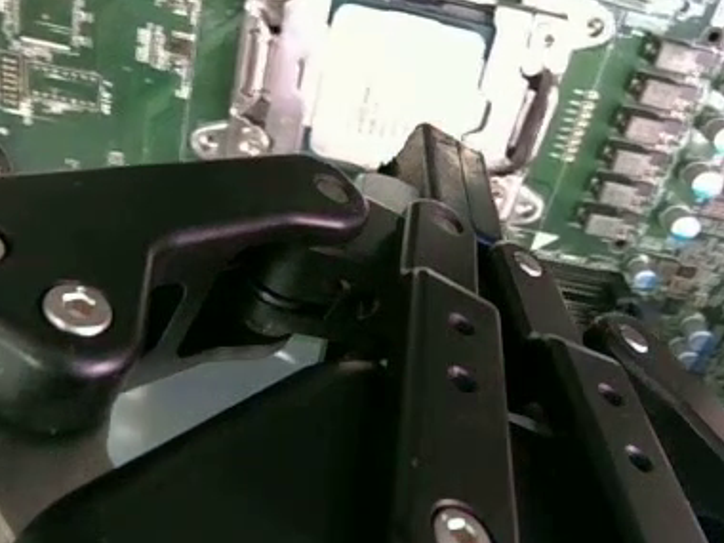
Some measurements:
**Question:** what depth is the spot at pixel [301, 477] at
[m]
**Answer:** 0.075 meters

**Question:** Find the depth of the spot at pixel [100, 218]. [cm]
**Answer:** 8.7 centimeters

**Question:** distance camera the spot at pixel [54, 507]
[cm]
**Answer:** 6.4 centimeters

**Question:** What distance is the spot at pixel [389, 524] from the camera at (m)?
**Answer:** 0.066 meters

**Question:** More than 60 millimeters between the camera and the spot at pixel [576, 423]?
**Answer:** yep

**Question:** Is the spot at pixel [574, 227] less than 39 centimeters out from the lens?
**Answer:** yep

